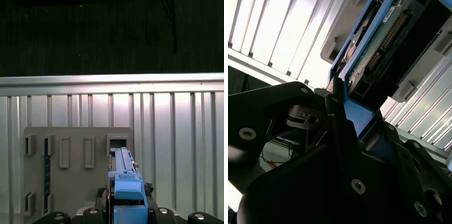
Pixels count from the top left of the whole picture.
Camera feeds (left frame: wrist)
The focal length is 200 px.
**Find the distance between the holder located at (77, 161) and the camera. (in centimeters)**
36.9 cm

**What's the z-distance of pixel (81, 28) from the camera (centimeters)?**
121.0 cm

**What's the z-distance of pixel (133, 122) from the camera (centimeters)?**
38.3 cm

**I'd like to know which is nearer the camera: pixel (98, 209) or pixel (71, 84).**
pixel (98, 209)

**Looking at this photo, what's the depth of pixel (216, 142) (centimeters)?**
38.1 cm

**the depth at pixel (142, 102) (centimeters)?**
38.4 cm

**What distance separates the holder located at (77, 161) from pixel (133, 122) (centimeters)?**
12.8 cm

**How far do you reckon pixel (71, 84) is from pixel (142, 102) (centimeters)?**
14.1 cm

